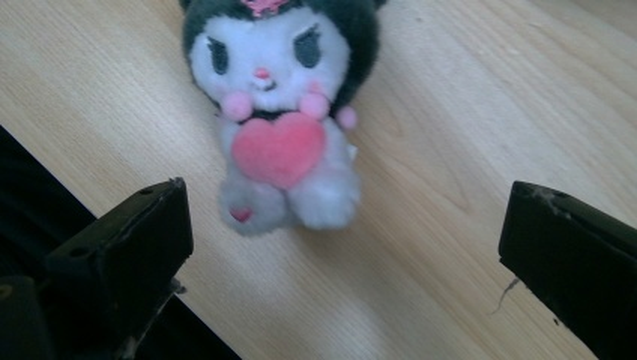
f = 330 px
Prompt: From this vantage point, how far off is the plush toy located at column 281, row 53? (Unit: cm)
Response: 10.9 cm.

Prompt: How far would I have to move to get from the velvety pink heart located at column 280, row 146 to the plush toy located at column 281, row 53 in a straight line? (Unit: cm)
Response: 3.1 cm.

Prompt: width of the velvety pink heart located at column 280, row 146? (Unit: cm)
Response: 2.9 cm.

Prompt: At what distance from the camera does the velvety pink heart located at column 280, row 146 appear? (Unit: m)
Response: 0.110 m.

